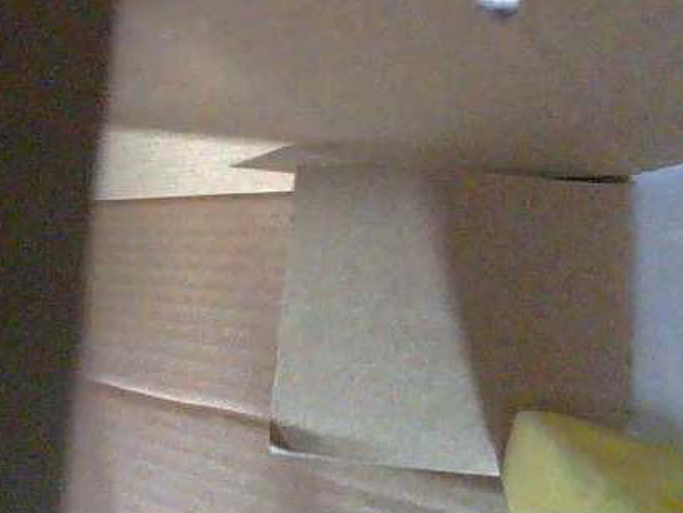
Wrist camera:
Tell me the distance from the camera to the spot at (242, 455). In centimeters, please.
13.6 cm

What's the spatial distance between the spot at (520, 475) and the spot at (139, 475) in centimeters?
9.3 cm

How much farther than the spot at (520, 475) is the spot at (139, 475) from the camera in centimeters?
5.6 cm

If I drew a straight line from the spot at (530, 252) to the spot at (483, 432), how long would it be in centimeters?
3.2 cm

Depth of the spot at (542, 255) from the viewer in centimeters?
11.9 cm

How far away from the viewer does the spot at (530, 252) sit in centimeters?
12.0 cm

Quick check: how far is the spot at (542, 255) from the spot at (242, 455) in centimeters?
7.1 cm

